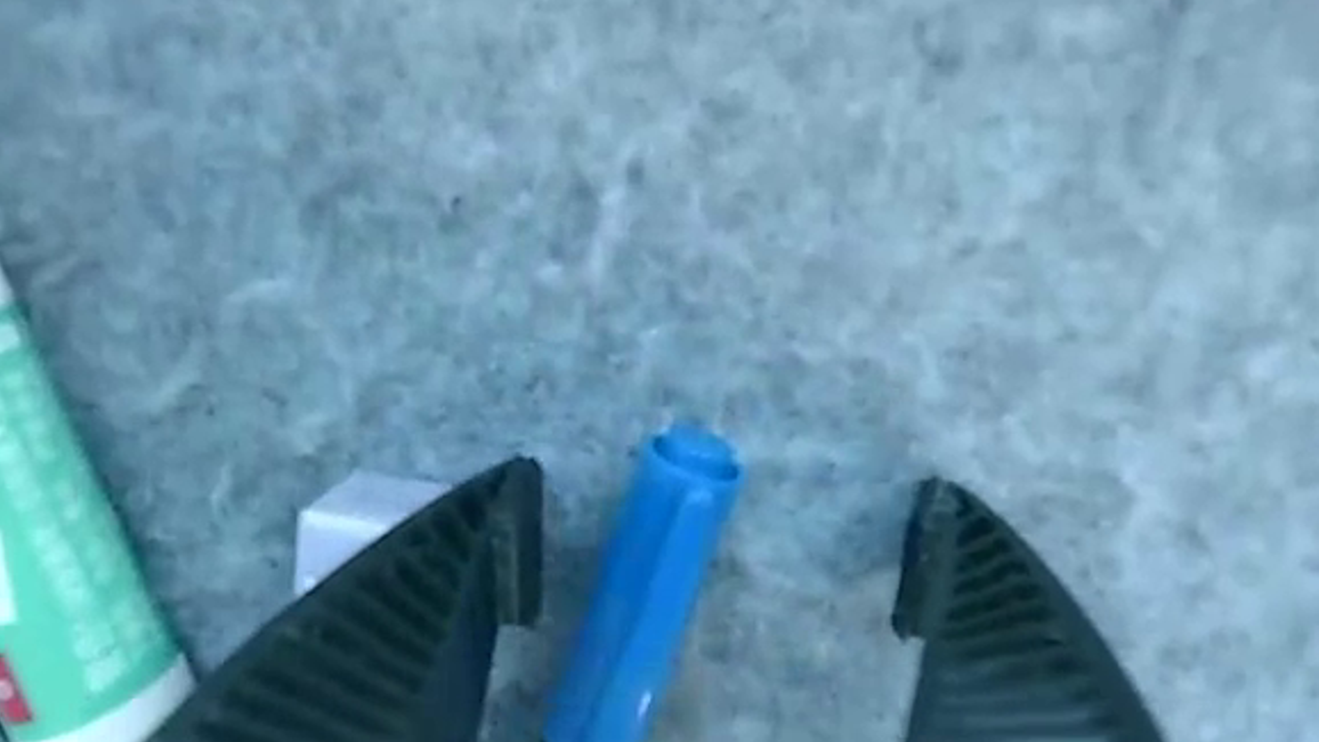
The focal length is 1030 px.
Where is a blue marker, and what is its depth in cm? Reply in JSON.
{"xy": [635, 642], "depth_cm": 11.4}
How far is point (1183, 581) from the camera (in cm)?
11.6
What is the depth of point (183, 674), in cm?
12.7
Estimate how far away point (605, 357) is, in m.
0.12
